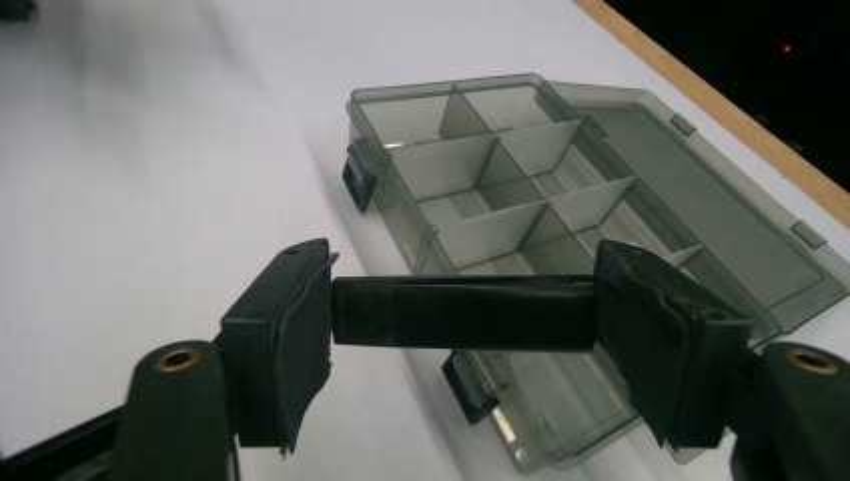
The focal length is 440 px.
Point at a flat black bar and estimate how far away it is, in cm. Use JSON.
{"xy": [464, 313], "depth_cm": 8.7}
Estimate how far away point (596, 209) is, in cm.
24.3
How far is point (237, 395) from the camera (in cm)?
6.4
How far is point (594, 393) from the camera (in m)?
0.197
